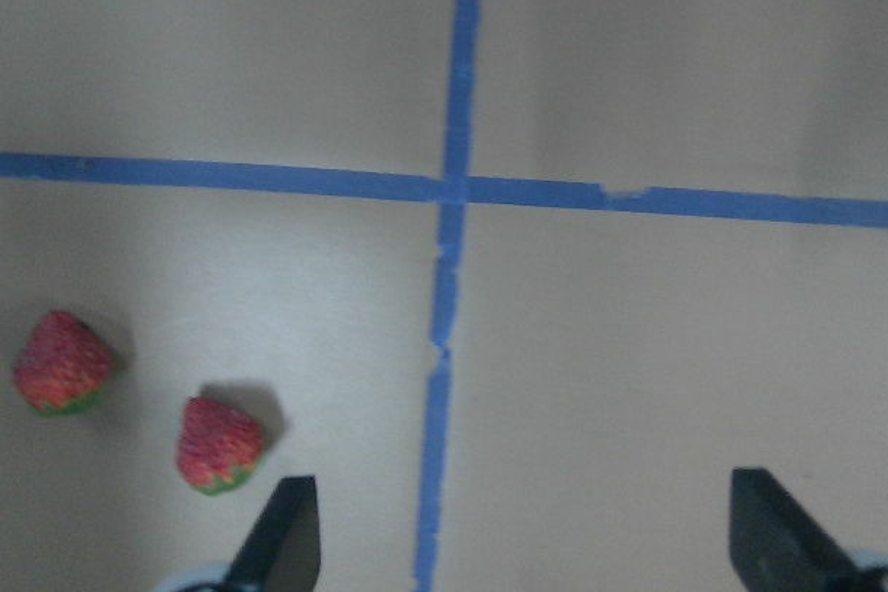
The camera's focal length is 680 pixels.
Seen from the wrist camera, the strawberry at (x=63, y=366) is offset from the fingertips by 0.161 meters left.
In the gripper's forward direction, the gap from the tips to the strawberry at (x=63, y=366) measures 0.085 meters.
